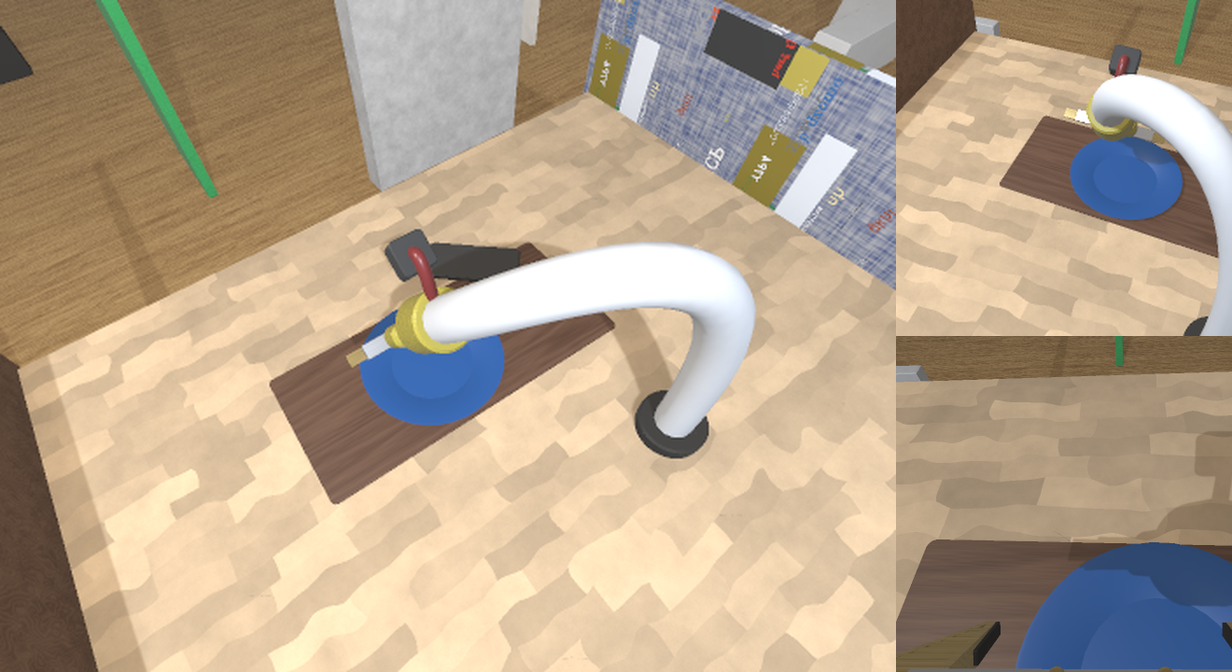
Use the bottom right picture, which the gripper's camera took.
Give the depth of the spot at (948, 373) relative to the camera. In millimetres, please.
Roughly 2064 millimeters

Give the depth of the spot at (1151, 579) relative to the camera. In millimetres, please.
Roughly 249 millimeters

Give the depth of the spot at (908, 539) relative to the camera. In millimetres, please.
Roughly 326 millimeters

Give the depth of the spot at (1030, 372) relative to the camera. In millimetres, please.
Roughly 1953 millimeters

Give the depth of the spot at (938, 456) relative to the camera. In millimetres, please.
Roughly 384 millimeters

Give the depth of the spot at (1053, 412) relative to the camera. In millimetres, please.
Roughly 396 millimeters

Can you tell how far the spot at (1230, 526) is from the camera? In millimetres, please.
Roughly 272 millimeters

